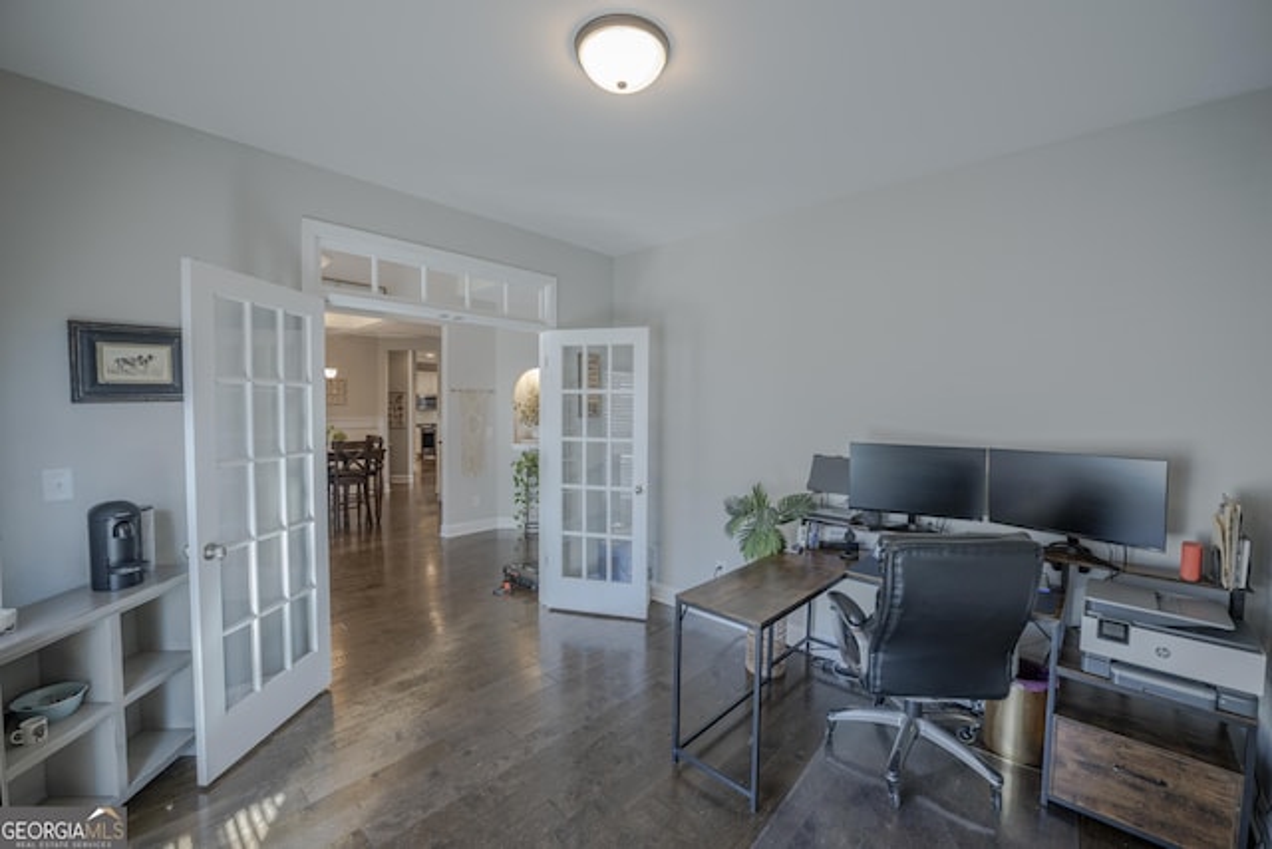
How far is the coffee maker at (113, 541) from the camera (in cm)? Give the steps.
Edges: (114, 500), (120, 590)
Physical span: about 35.5 cm
Span in pixels = sqrt((120 - 114)^2 + (590 - 500)^2) = 90 px
Focal length: about 530 px
Depth = focal length * physical span / span in pixels = 530 * 35.5 / 90 = 209.1 cm
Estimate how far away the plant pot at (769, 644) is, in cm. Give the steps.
Edges: (777, 621), (777, 679)
Physical span: about 34.8 cm
Span in pixels = 679 - 621 = 58 px
Depth = focal length * physical span / span in pixels = 530 * 34.8 / 58 = 318.0 cm
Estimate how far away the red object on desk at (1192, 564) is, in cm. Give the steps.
Edges: (1192, 540), (1190, 582)
Physical span: about 16.1 cm
Span in pixels = sqrt((1192 - 1190)^2 + (582 - 540)^2) = 42 px
Depth = focal length * physical span / span in pixels = 530 * 16.1 / 42 = 203.2 cm
